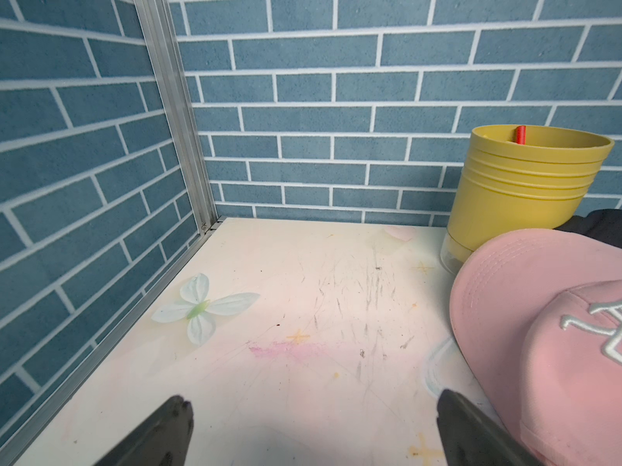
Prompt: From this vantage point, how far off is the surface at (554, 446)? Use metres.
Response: 0.126 meters

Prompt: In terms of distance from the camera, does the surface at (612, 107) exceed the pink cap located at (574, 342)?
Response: yep

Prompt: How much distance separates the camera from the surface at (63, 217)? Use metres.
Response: 0.293 meters

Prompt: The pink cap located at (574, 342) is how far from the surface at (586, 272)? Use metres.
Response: 0.065 meters

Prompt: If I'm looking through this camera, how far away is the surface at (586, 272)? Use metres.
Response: 0.187 meters

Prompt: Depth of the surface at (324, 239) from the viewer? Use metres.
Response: 0.420 meters

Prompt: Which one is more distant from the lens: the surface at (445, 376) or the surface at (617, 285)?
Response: the surface at (445, 376)

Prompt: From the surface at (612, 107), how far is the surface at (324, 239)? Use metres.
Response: 0.431 meters

